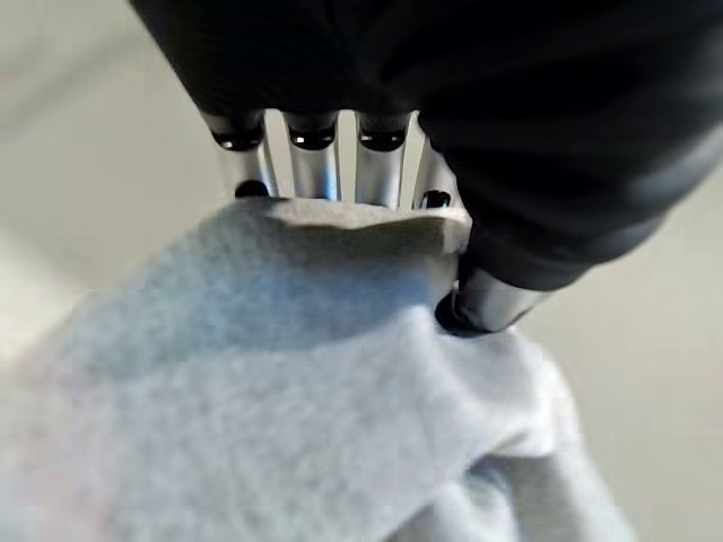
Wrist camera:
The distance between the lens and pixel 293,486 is 0.077 m.
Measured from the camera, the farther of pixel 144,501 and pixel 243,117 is pixel 243,117.
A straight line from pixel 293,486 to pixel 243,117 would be 0.097 m long.
